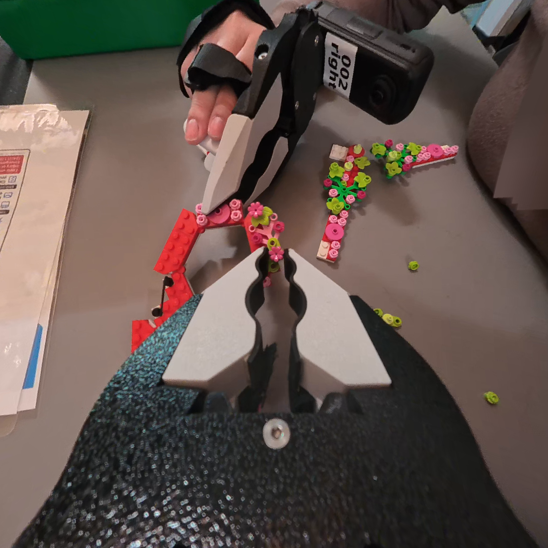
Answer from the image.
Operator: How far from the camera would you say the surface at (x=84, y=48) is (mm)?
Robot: 271 mm
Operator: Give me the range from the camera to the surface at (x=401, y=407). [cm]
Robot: 5.8 cm
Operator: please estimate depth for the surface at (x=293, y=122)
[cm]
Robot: 19.2 cm
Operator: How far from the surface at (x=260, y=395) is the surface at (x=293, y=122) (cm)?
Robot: 21.6 cm
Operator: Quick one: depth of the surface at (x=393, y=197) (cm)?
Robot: 22.4 cm
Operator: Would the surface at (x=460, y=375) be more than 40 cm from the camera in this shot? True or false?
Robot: false
